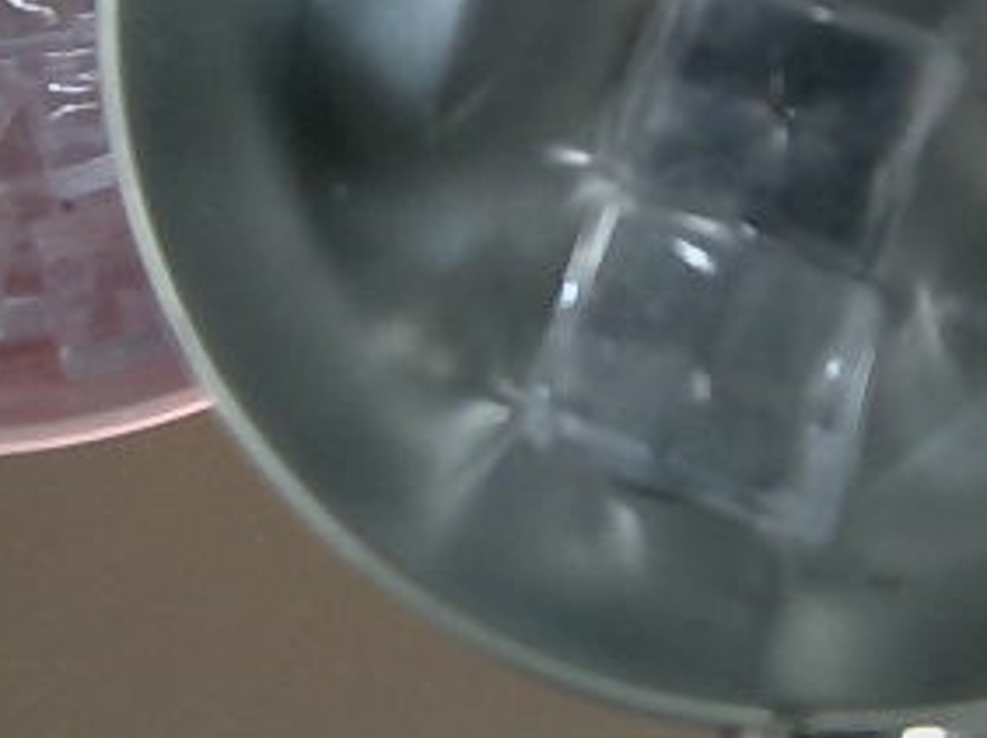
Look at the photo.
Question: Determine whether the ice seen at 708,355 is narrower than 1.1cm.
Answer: No

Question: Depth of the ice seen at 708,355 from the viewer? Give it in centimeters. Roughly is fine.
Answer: 13

